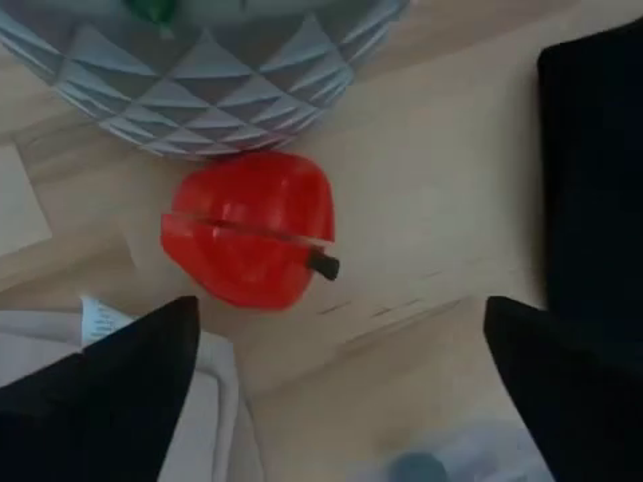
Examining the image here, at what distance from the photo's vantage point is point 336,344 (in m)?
0.20

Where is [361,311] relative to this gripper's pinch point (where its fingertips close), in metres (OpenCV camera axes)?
(0.012, 0.012, 0.089)

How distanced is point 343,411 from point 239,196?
112 millimetres

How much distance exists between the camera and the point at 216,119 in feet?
0.36

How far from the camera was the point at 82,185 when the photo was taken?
6.91 inches

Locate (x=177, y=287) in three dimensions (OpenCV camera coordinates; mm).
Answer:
(-62, 20, 183)

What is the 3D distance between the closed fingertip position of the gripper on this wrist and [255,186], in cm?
6.2

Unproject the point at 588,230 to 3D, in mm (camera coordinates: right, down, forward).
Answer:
(128, -5, 211)

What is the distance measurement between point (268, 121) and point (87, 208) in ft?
0.33

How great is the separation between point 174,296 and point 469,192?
0.14 metres

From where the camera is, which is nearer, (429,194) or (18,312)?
(18,312)

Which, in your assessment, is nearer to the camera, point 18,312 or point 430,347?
point 18,312

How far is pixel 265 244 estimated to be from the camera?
0.14 metres

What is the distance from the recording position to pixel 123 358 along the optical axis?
71 millimetres

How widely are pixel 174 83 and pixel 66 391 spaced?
6.0cm

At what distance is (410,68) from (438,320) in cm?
11.9

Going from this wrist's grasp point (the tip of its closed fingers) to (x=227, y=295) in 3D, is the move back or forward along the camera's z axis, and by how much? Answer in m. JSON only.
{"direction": "forward", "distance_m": 0.048}

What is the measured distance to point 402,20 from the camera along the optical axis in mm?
202

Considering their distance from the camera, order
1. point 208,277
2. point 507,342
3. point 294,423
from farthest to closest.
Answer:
1. point 294,423
2. point 208,277
3. point 507,342

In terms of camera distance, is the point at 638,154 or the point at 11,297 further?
the point at 638,154

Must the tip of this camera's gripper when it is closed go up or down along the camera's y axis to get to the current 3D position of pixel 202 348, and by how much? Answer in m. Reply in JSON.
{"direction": "down", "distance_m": 0.022}

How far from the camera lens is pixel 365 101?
20.0 centimetres

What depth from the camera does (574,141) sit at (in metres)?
0.21

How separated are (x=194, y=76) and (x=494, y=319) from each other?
0.283 ft

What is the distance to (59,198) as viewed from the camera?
0.17 m

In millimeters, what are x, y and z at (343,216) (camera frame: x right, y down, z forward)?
(10, -11, 198)

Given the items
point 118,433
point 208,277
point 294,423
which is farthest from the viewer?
point 294,423
